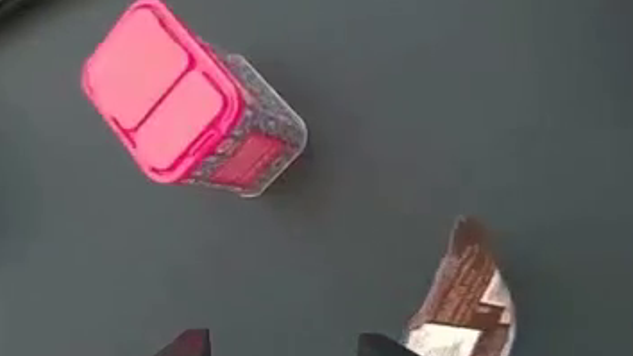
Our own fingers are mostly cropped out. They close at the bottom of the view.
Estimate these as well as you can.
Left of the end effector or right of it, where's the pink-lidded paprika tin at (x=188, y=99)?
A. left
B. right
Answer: A
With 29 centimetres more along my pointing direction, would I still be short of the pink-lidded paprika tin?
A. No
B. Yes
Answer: A
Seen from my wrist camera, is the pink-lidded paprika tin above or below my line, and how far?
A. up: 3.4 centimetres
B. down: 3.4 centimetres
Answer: A
